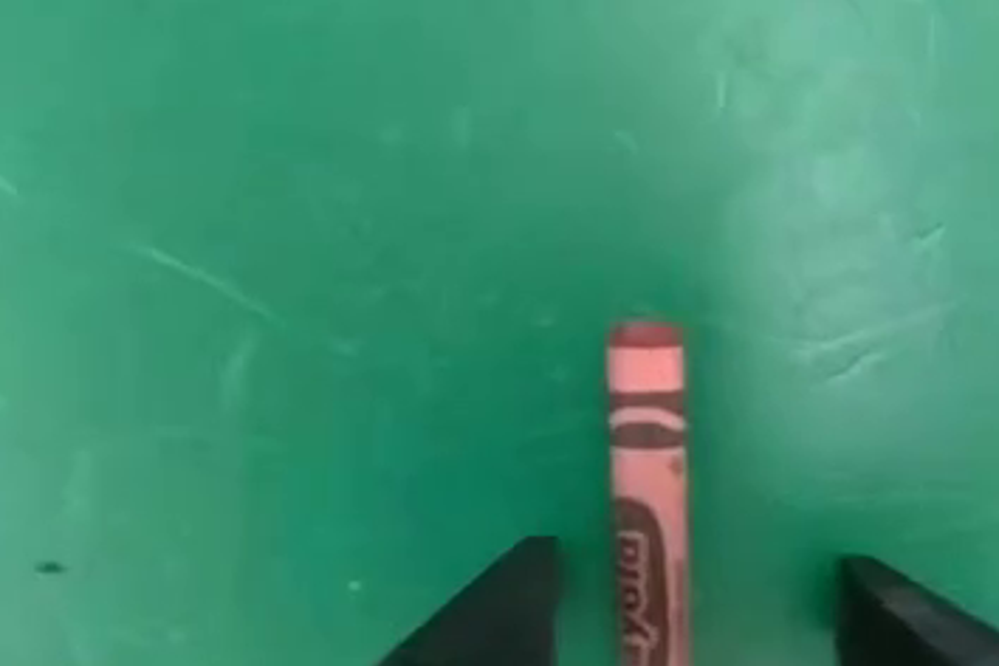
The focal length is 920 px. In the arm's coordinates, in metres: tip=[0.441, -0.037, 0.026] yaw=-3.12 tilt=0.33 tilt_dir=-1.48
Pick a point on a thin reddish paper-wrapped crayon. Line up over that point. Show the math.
Thin reddish paper-wrapped crayon: at (650, 619)
Going straight down, the gripper lands at: (700, 588)
Gap right in the image ≈ -0.006 m
Gap up in the image ≈ -0.002 m
Image right, in the arm's axes = (cos(yaw), sin(yaw)) = (cos(-3.12), sin(-3.12)) = (-1.000, -0.022)
Image up, in the arm's axes = (-sin(yaw), cos(yaw)) = (0.022, -1.000)
Move = gap right × image right + gap up × image up = -0.006 × (-1.000, -0.022) + (-0.002) × (0.022, -1.000) = (0.006, 0.002) m
Goal = tip + move = (0.441, -0.037) + (0.006, 0.002) = (0.447, -0.035) m
Distance to move = √(0.006² + 0.002²) = 0.006 m
Already lined up (within 0.02 m)? 0.006 < 0.02, so yes
